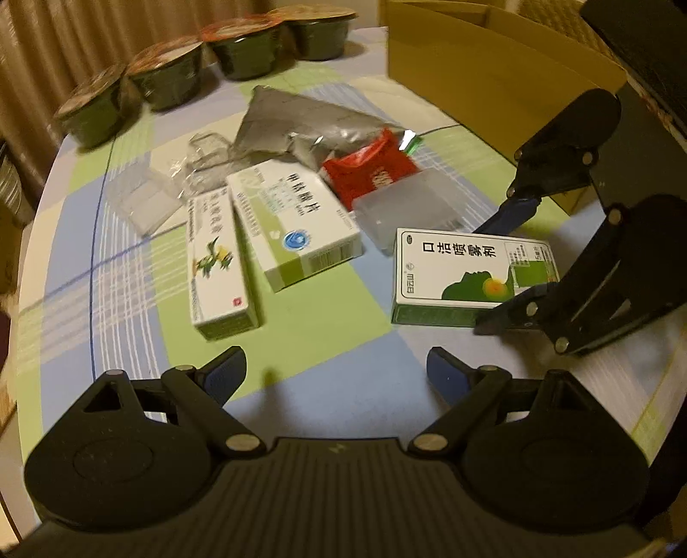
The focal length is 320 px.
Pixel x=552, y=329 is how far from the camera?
approximately 12.9 cm
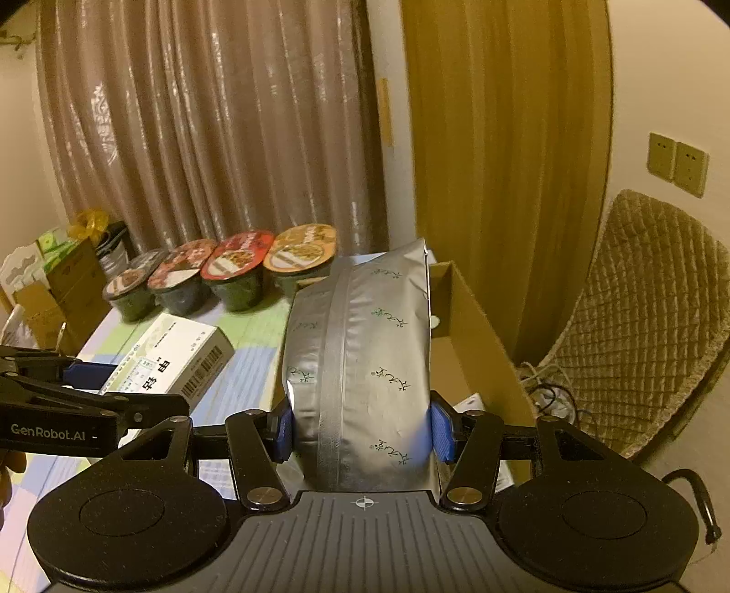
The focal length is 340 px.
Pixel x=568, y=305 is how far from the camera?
approximately 87.6 cm
